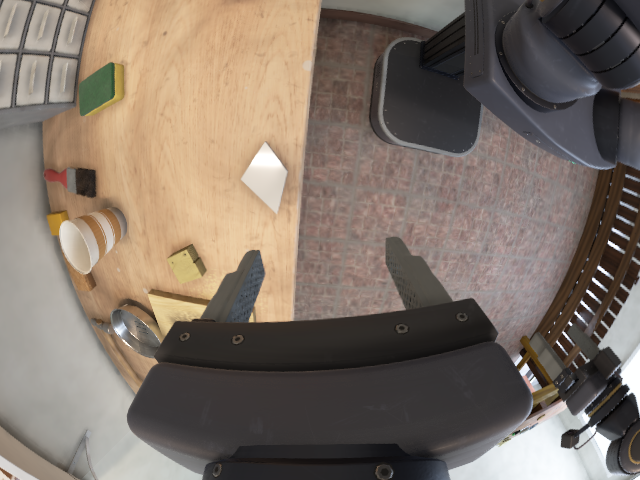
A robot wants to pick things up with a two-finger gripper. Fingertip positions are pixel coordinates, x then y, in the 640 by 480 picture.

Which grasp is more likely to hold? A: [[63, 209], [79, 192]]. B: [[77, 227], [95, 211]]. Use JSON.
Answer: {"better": "B", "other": "misses"}

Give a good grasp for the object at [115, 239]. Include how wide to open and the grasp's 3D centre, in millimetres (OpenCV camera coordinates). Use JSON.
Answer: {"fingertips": [[82, 211], [104, 262]], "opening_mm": 89, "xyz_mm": [-352, -4, 261]}

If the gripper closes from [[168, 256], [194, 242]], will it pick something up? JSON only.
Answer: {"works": true}

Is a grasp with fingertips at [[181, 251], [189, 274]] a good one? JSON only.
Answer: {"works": false, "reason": "too_narrow"}

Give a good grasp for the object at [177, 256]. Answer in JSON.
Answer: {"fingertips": [[176, 242], [194, 282]]}

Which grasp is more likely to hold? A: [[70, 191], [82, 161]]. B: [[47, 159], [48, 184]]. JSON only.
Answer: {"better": "A", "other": "slips"}

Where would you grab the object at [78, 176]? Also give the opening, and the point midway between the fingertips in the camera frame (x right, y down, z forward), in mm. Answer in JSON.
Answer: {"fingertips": [[82, 162], [83, 197]], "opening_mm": 70, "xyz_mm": [-455, -114, 298]}

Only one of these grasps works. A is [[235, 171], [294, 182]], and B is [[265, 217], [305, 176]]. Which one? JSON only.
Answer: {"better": "A", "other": "slips"}

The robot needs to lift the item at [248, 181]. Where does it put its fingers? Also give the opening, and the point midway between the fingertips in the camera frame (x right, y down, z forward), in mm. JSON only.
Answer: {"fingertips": [[251, 199], [291, 157]], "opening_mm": 80, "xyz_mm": [-66, -81, 313]}

